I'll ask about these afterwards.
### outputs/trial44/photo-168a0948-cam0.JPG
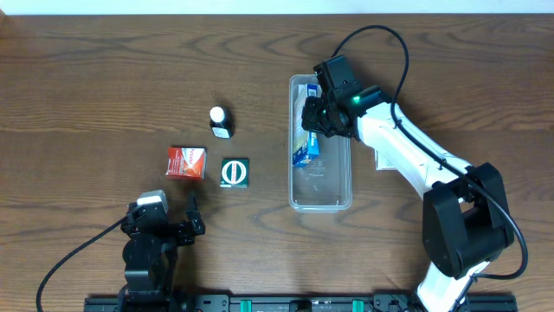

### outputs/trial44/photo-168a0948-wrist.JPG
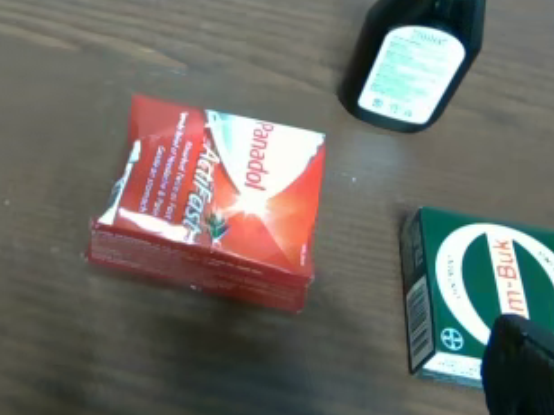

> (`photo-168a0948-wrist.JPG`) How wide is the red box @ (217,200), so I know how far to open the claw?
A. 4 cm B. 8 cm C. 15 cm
B
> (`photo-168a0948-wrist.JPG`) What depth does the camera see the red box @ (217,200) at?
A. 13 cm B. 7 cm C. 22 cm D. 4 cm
C
